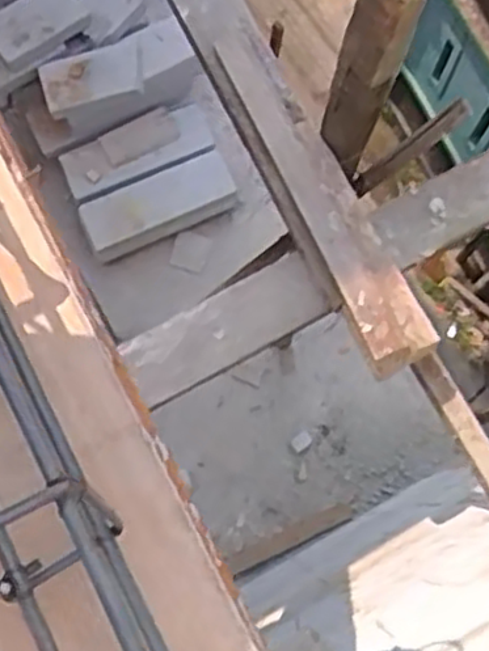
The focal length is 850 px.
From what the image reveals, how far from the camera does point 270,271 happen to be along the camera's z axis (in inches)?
56.05

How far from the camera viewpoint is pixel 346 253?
4.300 ft

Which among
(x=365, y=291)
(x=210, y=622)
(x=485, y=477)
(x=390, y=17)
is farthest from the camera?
(x=485, y=477)

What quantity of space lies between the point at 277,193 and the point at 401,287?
25.8 cm

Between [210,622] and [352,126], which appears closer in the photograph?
[210,622]

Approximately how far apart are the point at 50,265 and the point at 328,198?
882 millimetres

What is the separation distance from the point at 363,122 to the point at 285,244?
311mm

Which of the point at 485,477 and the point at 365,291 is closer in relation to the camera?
the point at 365,291

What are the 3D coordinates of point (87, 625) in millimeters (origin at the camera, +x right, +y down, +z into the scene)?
(-89, 169, 494)

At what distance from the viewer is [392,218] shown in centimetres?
146.4

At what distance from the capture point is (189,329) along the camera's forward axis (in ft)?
4.572

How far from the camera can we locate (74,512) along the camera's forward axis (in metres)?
0.364

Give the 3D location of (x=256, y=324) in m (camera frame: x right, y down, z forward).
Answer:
(0.020, -0.003, 1.380)

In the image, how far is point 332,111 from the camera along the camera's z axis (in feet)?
4.295

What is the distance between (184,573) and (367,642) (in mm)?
715

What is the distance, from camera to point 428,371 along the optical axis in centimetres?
147.3

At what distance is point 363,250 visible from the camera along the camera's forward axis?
1.330m

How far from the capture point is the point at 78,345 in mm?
530

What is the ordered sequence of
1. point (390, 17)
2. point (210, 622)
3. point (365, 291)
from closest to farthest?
1. point (210, 622)
2. point (390, 17)
3. point (365, 291)

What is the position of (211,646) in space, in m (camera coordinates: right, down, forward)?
(-0.018, 0.182, 0.495)

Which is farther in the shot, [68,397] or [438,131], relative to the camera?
[438,131]

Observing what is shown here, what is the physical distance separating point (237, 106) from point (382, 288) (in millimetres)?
403

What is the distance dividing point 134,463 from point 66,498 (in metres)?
0.151
